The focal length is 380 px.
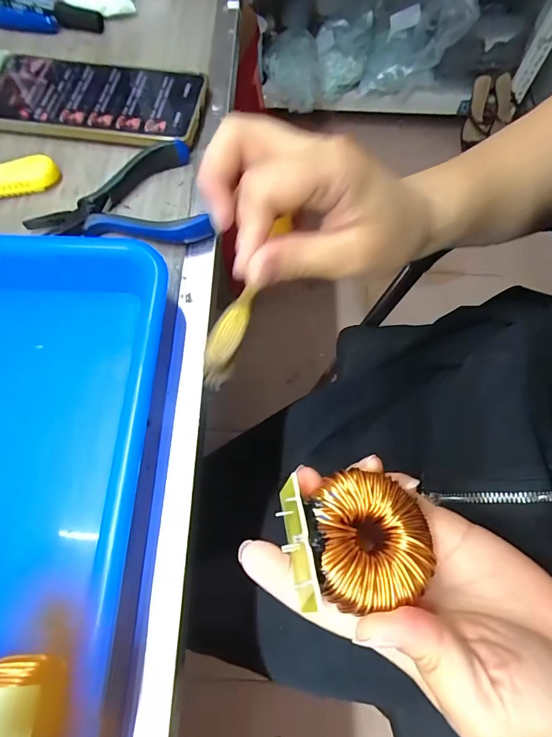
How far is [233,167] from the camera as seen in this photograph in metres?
0.169

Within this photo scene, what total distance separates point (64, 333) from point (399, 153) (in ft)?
4.534

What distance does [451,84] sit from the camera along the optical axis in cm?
121.2

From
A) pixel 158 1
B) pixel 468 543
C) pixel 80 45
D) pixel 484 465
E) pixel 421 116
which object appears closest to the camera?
pixel 468 543

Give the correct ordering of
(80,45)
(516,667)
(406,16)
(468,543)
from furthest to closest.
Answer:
1. (406,16)
2. (80,45)
3. (468,543)
4. (516,667)

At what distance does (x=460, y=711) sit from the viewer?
4.84 inches

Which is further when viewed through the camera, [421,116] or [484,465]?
[421,116]

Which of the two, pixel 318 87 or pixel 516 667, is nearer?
pixel 516 667

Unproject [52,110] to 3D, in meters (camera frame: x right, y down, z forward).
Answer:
(-0.166, -0.190, 0.290)

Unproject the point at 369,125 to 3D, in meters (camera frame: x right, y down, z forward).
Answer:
(0.313, -0.803, 1.299)

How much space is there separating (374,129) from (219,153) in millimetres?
1360

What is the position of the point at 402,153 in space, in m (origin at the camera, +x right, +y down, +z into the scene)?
(0.426, -0.713, 1.298)

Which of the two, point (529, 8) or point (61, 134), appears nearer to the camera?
point (61, 134)

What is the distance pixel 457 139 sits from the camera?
4.254 ft

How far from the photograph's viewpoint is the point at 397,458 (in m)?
0.280

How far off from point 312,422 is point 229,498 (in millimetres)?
118

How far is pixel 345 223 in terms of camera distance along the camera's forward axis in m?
0.179

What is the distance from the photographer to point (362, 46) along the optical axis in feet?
4.066

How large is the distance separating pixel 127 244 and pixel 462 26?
1355 mm

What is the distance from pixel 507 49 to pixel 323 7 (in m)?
0.572

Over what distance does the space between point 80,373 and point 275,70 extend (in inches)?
56.48

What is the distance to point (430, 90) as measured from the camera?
1.222 metres

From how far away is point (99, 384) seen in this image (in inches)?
9.56
